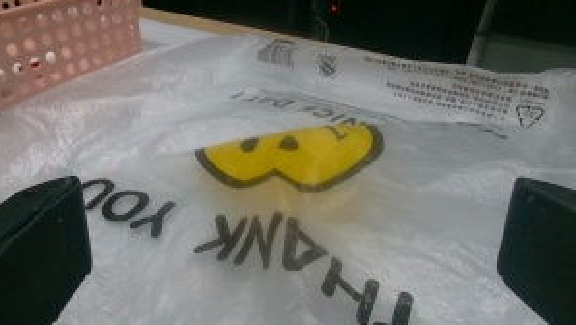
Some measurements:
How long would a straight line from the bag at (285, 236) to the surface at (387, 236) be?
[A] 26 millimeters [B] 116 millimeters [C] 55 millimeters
[C]

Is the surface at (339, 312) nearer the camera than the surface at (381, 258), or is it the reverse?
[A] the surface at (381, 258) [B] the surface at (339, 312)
[B]

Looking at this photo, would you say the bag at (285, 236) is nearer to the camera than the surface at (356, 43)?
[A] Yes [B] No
[A]

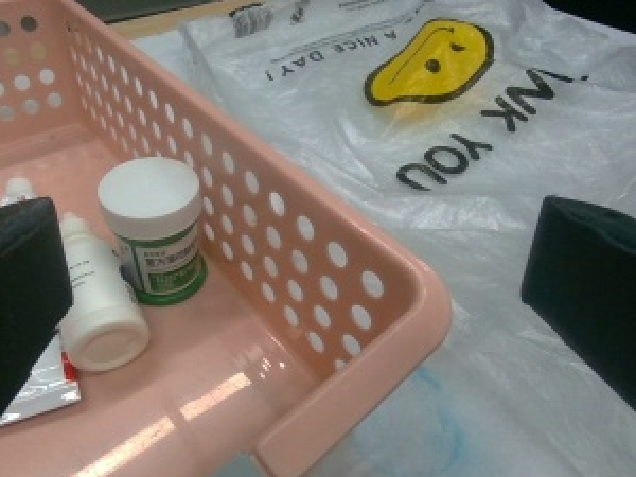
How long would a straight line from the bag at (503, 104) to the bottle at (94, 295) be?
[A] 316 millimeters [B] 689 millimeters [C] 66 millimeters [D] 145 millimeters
[A]

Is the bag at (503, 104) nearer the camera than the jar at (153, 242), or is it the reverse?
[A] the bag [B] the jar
[B]

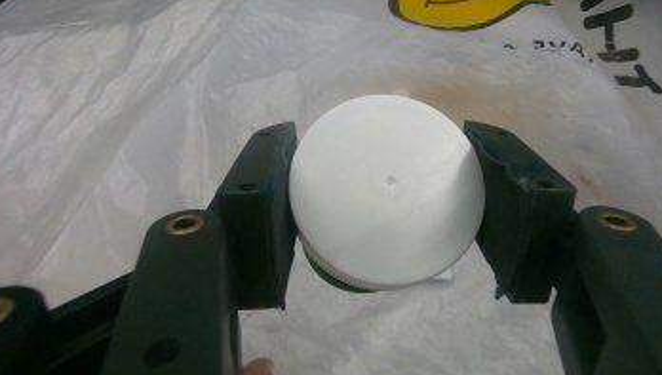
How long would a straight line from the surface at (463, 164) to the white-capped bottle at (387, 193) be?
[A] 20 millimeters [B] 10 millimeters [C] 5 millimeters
[A]

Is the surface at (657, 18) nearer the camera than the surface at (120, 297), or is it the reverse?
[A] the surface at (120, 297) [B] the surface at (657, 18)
[A]

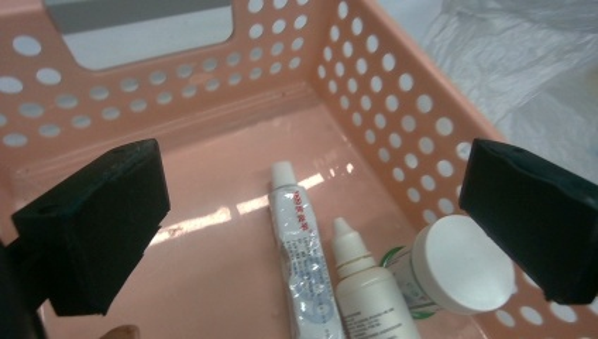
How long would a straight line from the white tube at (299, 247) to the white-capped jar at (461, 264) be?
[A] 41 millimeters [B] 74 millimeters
[B]

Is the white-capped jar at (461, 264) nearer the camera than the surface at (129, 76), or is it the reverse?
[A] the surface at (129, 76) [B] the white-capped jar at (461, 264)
[B]

